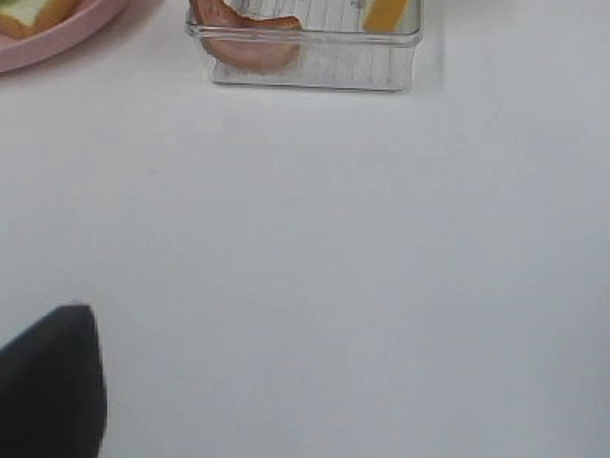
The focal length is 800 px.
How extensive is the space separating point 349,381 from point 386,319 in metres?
0.035

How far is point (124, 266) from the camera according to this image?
41.2cm

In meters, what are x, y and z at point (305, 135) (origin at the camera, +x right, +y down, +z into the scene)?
(0.000, -0.053, 0.452)

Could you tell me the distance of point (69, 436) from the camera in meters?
0.112

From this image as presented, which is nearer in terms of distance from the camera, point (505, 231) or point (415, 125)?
point (505, 231)

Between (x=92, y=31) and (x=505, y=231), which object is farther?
(x=92, y=31)

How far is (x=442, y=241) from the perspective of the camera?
0.408 metres

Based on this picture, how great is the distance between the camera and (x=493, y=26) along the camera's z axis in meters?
0.492

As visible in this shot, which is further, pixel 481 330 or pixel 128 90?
pixel 128 90

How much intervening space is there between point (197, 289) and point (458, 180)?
14.8 centimetres

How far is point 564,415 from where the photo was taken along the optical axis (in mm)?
356

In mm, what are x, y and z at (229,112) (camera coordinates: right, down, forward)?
(-44, -68, 465)

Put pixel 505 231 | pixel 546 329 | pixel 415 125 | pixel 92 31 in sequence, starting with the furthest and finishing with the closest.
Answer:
pixel 92 31 > pixel 415 125 > pixel 505 231 > pixel 546 329

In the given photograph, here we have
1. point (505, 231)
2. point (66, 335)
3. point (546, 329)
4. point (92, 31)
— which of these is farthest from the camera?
point (92, 31)

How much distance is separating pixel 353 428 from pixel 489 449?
0.192ft

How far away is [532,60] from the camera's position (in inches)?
18.70

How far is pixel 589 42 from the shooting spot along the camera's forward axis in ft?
1.575

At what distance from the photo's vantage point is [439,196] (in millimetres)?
423

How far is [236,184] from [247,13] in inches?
5.38

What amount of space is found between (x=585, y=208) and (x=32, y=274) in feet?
0.927

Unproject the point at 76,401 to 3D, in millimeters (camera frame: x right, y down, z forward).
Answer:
(-31, 23, 114)

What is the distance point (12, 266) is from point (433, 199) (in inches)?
8.52

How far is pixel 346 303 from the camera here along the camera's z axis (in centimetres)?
39.2
